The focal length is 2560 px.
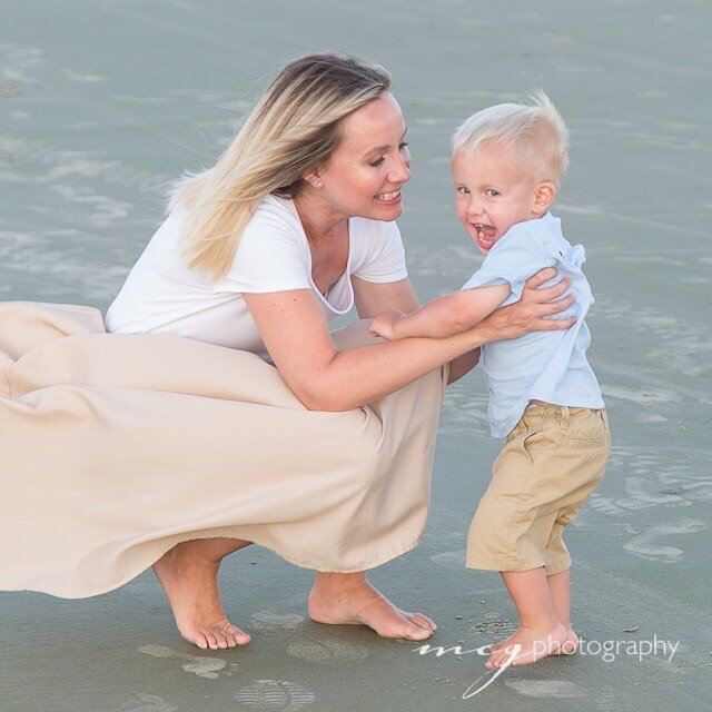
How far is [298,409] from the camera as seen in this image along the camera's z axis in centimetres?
553

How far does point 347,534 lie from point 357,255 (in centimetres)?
102

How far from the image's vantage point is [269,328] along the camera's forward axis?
560 centimetres

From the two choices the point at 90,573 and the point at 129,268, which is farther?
the point at 129,268

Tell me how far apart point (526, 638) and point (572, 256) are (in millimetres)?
847

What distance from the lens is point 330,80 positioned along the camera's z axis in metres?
5.76

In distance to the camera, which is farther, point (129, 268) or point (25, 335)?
point (129, 268)

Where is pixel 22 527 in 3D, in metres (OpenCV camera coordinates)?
(-0.71, 0.37, 5.47)

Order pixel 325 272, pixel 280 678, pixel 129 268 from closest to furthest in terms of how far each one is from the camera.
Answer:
1. pixel 280 678
2. pixel 325 272
3. pixel 129 268

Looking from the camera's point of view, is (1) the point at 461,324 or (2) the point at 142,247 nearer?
(1) the point at 461,324

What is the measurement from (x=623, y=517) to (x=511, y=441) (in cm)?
143

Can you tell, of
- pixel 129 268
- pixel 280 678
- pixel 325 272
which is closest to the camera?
pixel 280 678

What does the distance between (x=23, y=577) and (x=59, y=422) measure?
34 centimetres

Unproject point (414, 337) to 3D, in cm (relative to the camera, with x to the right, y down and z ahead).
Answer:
(13, -4, 554)

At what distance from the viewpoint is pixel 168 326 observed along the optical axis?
235 inches

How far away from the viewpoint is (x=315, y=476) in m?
5.44

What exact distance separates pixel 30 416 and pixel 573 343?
1170 millimetres

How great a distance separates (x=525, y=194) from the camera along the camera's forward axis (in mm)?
5596

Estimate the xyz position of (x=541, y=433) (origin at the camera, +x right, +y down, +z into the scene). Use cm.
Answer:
(39, 16, 545)

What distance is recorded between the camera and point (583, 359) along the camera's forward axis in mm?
5614

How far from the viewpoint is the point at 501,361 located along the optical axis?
562cm

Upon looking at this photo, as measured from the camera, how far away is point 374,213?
5879 millimetres

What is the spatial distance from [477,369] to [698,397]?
1.20 meters
